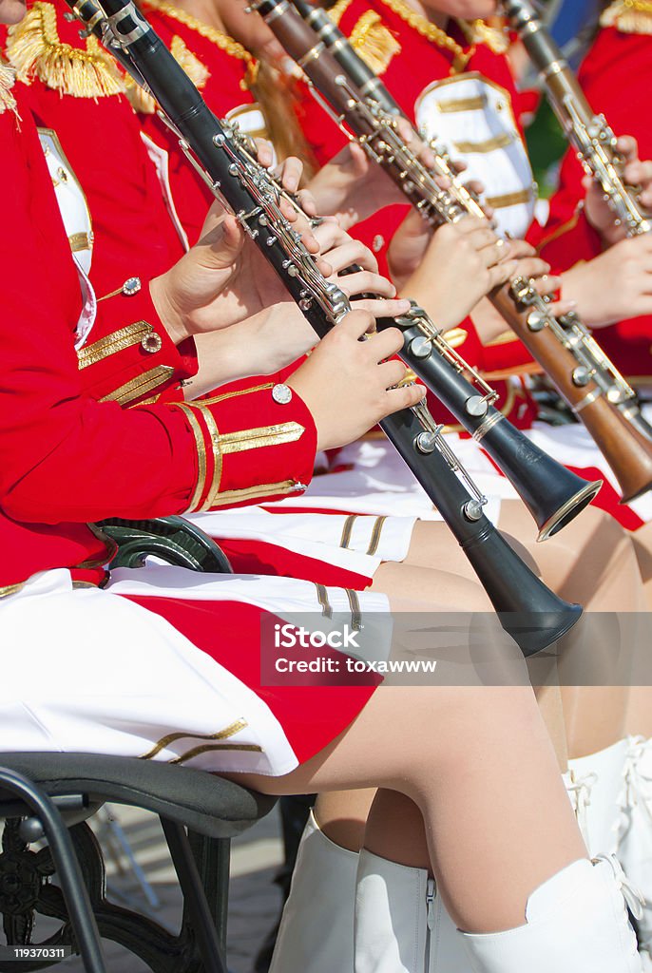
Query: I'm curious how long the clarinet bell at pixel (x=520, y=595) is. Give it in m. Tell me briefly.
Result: close to 0.11 meters
